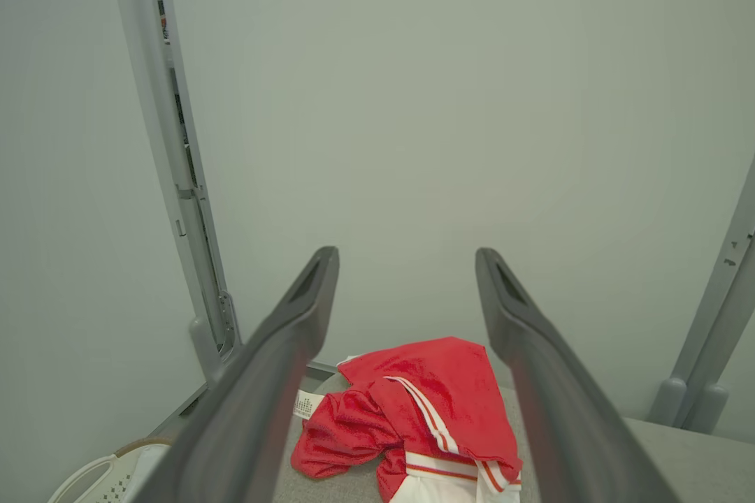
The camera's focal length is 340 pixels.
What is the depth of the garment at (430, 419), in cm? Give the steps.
Actual size: about 19.1 cm
Edges: (306, 421), (506, 419)
Size in the image = sqrt((506 - 306)^2 + (421 - 419)^2) = 200 px
Distance from the camera = focal length * actual size / size in the image = 340 * 19.1 / 200 = 32.5 cm
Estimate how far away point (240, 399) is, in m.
0.06
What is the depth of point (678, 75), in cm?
44.0
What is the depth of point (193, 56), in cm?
64.3
